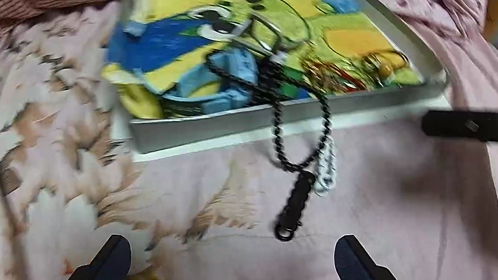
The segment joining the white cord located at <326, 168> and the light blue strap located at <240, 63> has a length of 10 cm.
